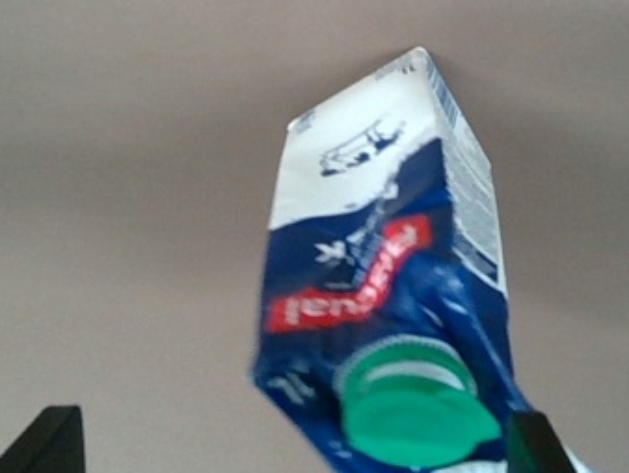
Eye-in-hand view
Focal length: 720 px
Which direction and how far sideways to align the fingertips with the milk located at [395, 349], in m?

Right 0.020 m

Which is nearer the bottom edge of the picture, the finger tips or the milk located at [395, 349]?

The finger tips

